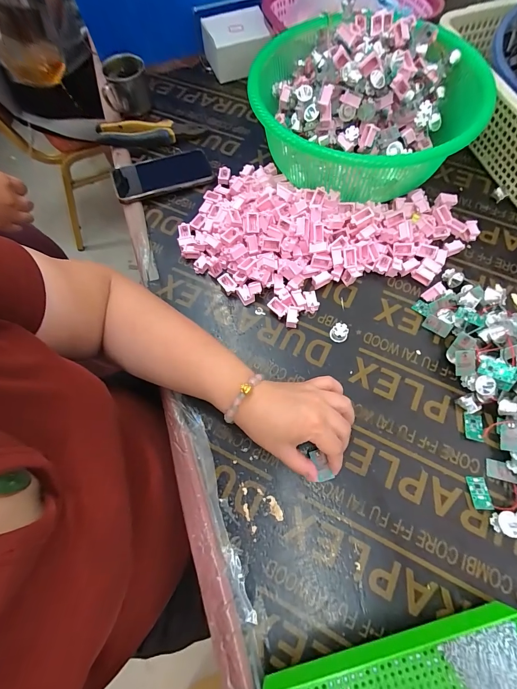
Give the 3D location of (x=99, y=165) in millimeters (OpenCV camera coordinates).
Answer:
(-658, -740, 1269)

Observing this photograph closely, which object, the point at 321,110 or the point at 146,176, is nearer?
the point at 321,110

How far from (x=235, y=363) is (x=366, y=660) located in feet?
0.95

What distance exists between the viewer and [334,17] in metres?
0.46

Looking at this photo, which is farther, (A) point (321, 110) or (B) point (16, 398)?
(A) point (321, 110)

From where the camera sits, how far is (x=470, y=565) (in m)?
0.32

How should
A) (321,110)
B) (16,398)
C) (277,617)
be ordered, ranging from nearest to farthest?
(16,398) < (277,617) < (321,110)

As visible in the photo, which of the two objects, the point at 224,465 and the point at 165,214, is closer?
the point at 224,465

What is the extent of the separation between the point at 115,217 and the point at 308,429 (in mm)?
1541

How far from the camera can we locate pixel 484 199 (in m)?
0.50

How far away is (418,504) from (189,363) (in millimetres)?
298

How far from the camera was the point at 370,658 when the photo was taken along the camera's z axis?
0.877 feet

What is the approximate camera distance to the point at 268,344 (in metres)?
0.42

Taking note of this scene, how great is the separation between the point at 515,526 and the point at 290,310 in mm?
337

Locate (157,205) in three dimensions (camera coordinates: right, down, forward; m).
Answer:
(-0.168, -0.231, 0.510)

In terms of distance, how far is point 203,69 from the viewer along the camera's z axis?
2.052 feet

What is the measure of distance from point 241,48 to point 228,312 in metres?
0.54

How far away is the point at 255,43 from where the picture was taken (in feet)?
1.88

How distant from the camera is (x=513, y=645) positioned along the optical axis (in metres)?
0.28

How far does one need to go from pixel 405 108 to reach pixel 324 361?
38.9cm

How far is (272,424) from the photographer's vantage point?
1.022 ft

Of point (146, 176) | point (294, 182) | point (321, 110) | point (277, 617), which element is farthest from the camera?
point (146, 176)

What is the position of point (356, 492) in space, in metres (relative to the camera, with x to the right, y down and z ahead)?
(0.111, 0.168, 0.347)
